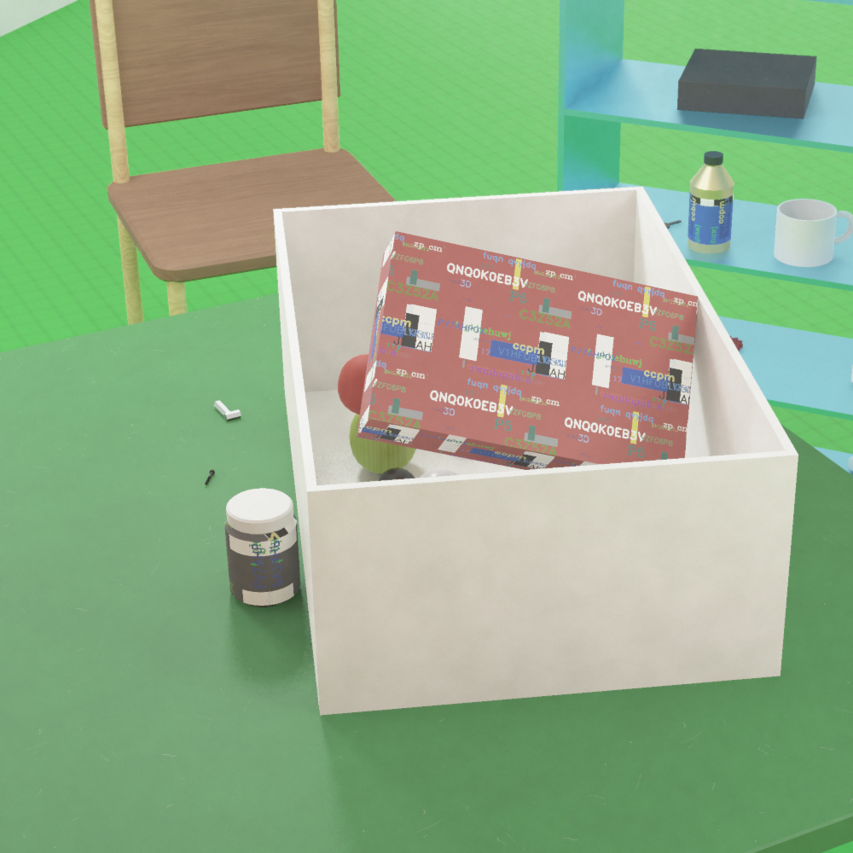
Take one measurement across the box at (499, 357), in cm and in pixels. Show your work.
Real size ≈ 30.3 cm
Endpoints: (372, 333), (689, 395)
Apparent size = √((689 − 372)² + (395 − 333)²) = 323 px
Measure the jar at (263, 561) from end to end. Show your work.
Real size ≈ 10.9 cm
Endpoints: (257, 488), (267, 607)
Apparent size = √((267 − 257)² + (607 − 488)²) = 119 px
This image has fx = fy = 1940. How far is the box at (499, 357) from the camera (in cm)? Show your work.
Distance = focal length × real size / apparent size = 1940 × 30.3 / 323 = 182.0 cm
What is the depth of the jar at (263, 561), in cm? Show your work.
Distance = focal length × real size / apparent size = 1940 × 10.9 / 119 = 177.7 cm
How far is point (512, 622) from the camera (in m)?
1.621
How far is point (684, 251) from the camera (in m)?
3.048
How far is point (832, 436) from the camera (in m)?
3.431
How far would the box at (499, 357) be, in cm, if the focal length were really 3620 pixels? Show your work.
Distance = focal length × real size / apparent size = 3620 × 30.3 / 323 = 339.6 cm
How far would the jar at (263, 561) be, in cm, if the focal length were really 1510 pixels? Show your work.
Distance = focal length × real size / apparent size = 1510 × 10.9 / 119 = 138.3 cm
